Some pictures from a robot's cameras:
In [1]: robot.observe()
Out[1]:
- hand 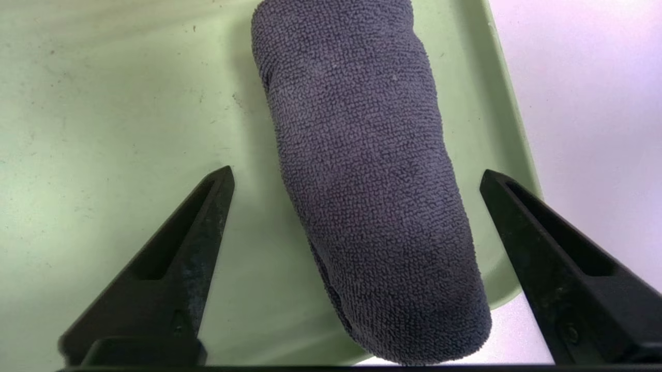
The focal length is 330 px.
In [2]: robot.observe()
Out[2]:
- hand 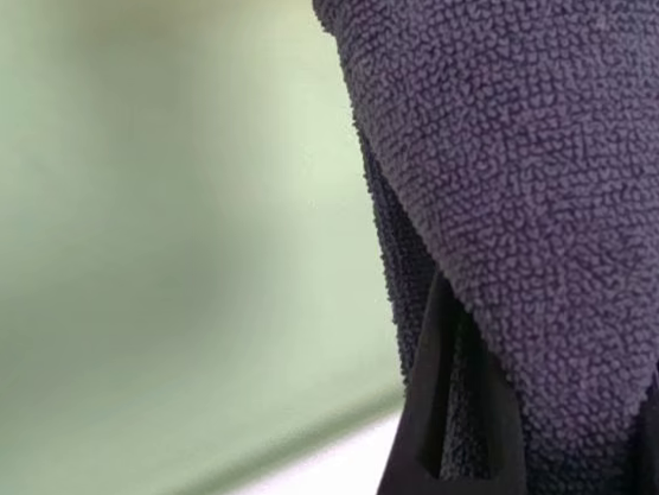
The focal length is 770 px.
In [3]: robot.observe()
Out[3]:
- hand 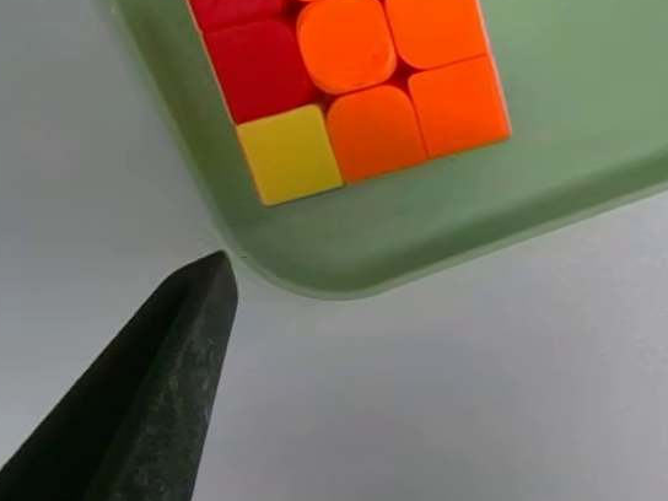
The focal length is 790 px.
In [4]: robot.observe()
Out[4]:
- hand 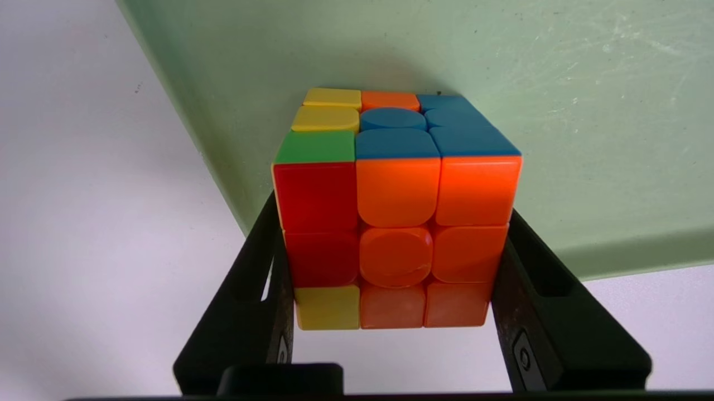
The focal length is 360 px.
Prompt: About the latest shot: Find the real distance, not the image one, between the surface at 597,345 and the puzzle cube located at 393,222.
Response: Around 5.1cm.

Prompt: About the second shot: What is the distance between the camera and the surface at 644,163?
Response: Around 8.8cm.

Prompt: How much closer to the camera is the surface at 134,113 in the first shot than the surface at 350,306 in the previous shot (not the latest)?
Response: 11.2cm.

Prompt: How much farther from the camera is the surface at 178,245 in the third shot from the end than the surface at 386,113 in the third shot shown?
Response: 10.7cm.

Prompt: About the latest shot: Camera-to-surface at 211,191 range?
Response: Around 15.9cm.

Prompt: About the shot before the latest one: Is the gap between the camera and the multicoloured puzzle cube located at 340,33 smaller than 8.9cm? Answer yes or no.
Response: No.

